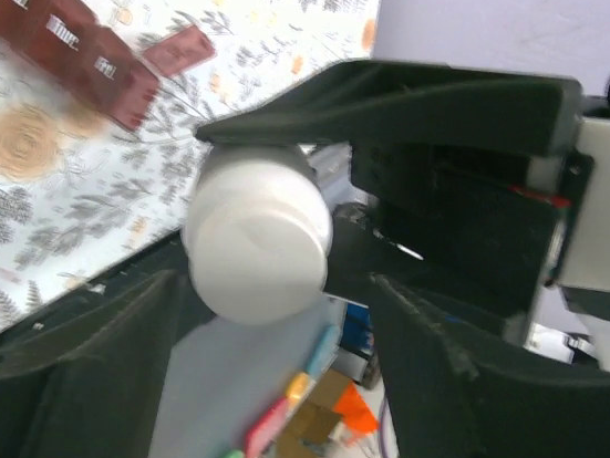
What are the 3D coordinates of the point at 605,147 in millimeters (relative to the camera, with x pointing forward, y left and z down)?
(139, -92, -25)

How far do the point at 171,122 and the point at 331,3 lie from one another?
25.0cm

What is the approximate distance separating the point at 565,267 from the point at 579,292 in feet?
0.329

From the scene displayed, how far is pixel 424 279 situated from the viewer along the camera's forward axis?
0.174m

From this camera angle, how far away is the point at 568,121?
12.6cm

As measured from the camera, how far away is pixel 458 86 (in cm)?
13.6

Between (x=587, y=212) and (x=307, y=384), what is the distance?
2.527 feet

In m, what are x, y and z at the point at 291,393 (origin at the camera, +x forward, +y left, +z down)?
(0.794, 0.025, 0.301)

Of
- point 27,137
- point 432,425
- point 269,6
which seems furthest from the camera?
point 269,6

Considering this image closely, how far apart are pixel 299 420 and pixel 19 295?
6.840 ft

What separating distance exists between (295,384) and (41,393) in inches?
31.03

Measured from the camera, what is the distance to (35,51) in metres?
0.196

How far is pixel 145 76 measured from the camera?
256mm

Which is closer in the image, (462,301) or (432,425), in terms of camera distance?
(432,425)

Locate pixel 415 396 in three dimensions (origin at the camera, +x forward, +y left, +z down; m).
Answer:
(0.096, -0.024, 0.037)

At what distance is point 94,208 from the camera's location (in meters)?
0.284

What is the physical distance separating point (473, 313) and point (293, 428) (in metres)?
2.169

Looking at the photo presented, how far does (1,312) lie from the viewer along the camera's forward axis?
0.815ft

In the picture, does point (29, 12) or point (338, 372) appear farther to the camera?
point (338, 372)

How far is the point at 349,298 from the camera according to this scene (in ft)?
0.588

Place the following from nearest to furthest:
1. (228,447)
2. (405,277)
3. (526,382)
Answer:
(526,382) → (405,277) → (228,447)

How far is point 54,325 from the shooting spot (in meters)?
0.290
